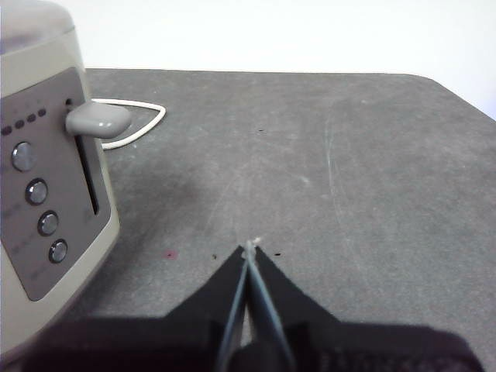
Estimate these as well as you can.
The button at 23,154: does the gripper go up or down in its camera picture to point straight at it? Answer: The answer is up.
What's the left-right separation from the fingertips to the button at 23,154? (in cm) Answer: About 11.1 centimeters to the left.
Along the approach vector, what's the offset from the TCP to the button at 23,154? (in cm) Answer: It's 4.8 centimeters.
